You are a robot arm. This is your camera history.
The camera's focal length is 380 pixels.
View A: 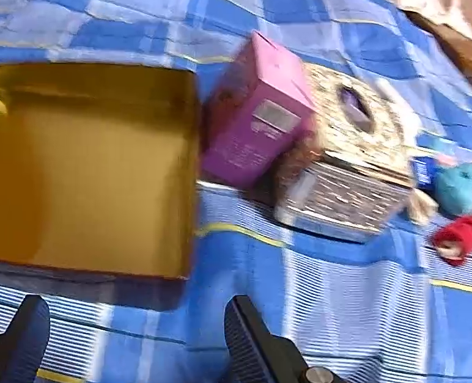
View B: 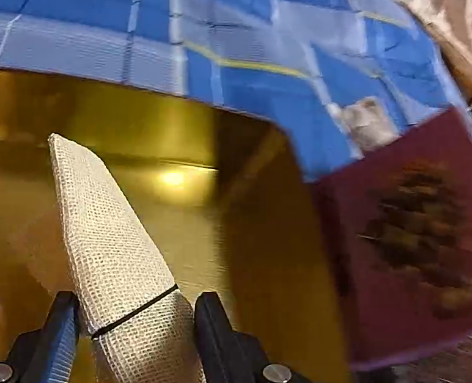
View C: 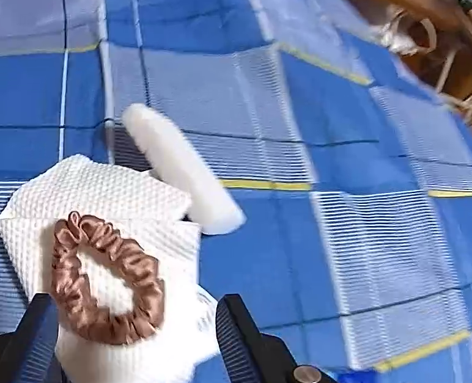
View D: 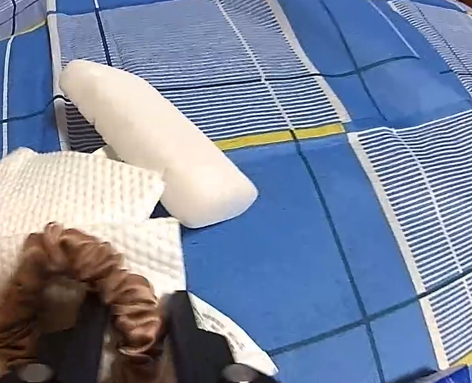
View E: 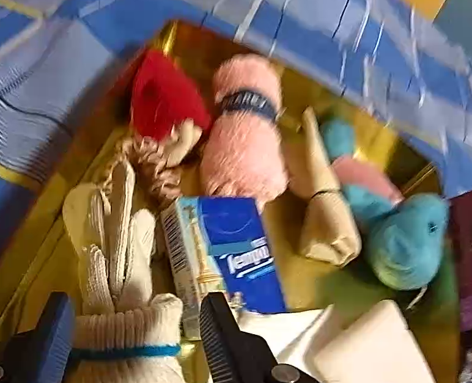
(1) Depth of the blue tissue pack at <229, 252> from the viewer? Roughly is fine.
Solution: As far as I can tell, the blue tissue pack at <229, 252> is 19 cm from the camera.
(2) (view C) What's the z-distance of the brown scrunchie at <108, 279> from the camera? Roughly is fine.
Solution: In camera coordinates, the brown scrunchie at <108, 279> has a depth of 18 cm.
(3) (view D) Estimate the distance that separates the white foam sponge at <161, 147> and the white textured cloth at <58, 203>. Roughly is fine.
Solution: The segment joining the white foam sponge at <161, 147> and the white textured cloth at <58, 203> has a length of 5 cm.
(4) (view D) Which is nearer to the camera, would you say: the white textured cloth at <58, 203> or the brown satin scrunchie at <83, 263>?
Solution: Comparing the white textured cloth at <58, 203> and the brown satin scrunchie at <83, 263>, the smaller distance from the camera belongs to the brown satin scrunchie.
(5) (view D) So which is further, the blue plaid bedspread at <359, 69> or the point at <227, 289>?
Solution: Between the blue plaid bedspread at <359, 69> and the point at <227, 289>, the one lying at greater depth is the blue plaid bedspread at <359, 69>.
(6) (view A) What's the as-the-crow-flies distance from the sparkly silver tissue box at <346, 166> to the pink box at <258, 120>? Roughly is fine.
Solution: The vector from the sparkly silver tissue box at <346, 166> to the pink box at <258, 120> has a length of 9 cm.
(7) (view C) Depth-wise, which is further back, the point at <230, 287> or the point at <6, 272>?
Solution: Of the point at <230, 287> and the point at <6, 272>, the more remote from the camera is the point at <230, 287>.
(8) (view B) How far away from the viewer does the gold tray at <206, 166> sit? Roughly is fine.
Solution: Seen from the camera, the gold tray at <206, 166> lies at a depth of 23 cm.
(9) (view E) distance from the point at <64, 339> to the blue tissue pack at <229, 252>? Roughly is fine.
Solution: The 3D distance between the point at <64, 339> and the blue tissue pack at <229, 252> comes to 11 cm.
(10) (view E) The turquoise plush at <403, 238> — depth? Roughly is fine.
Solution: The photo places the turquoise plush at <403, 238> at a depth of 23 cm.
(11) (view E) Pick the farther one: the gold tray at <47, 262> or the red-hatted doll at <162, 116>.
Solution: Ranking the gold tray at <47, 262> and the red-hatted doll at <162, 116> by depth, the farther comes out as the red-hatted doll.
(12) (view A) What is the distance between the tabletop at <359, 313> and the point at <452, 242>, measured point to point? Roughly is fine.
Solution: The Euclidean distance from the tabletop at <359, 313> to the point at <452, 242> measures 19 cm.
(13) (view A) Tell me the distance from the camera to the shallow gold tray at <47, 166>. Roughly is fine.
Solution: The scene depth at the shallow gold tray at <47, 166> is 35 cm.
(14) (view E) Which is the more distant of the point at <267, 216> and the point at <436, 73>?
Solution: Given the point at <267, 216> and the point at <436, 73>, the farther one from the lens is the point at <436, 73>.
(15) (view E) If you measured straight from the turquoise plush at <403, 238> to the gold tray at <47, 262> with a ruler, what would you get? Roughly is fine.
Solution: The gold tray at <47, 262> lies at a distance from the turquoise plush at <403, 238> of about 22 cm.
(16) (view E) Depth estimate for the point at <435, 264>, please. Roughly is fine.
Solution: The distance between the lens and the point at <435, 264> is 25 cm.
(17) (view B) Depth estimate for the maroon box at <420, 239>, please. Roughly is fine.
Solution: The maroon box at <420, 239> lies at roughly 16 cm from the camera.
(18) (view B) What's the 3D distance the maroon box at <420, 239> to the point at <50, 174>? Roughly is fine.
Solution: The distance of the maroon box at <420, 239> from the point at <50, 174> is about 19 cm.
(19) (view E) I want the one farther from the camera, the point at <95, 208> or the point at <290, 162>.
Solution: Checking the point at <95, 208> against the point at <290, 162>, the farther from the camera turns out to be the point at <290, 162>.
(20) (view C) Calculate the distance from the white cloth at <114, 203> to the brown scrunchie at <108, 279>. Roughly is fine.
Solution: The distance separating the white cloth at <114, 203> and the brown scrunchie at <108, 279> is roughly 5 cm.
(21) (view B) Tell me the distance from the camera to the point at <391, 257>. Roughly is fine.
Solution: The photo places the point at <391, 257> at a depth of 16 cm.
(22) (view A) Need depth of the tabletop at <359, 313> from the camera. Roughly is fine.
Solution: The scene depth at the tabletop at <359, 313> is 32 cm.
